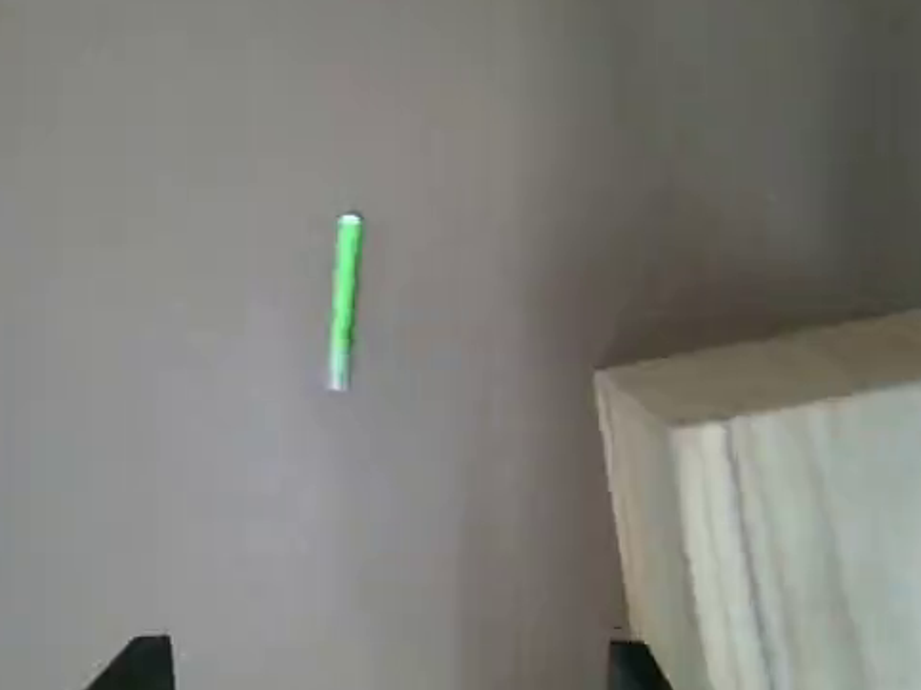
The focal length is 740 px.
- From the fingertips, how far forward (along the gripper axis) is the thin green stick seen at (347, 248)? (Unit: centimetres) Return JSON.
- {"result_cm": 42.1}
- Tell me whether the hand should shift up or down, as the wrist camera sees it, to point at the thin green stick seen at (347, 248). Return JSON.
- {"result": "up"}
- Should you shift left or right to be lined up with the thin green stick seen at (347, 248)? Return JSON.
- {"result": "left"}
